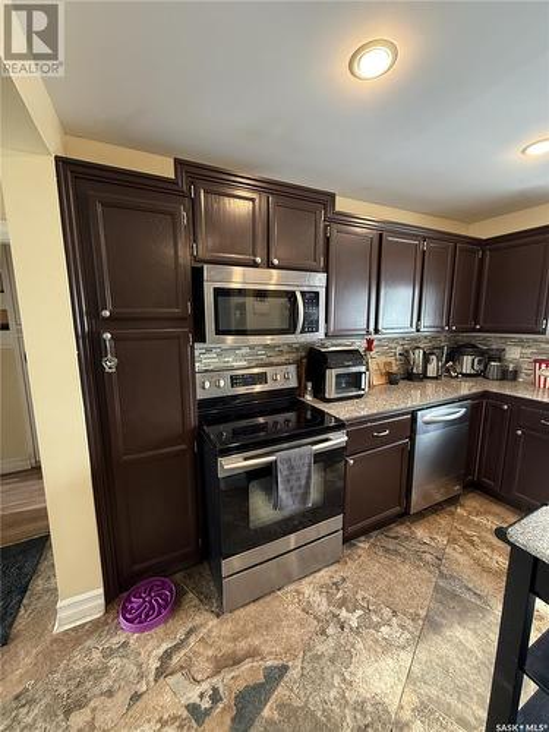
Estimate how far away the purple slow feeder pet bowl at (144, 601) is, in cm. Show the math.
Edge pixels: (119, 605), (175, 605)
Physical size ≈ 28.7 cm
Apparent size = 175 - 119 = 56 px
Focal length ≈ 310 px
Distance = focal length * physical size / apparent size = 310 * 28.7 / 56 = 158.9 cm
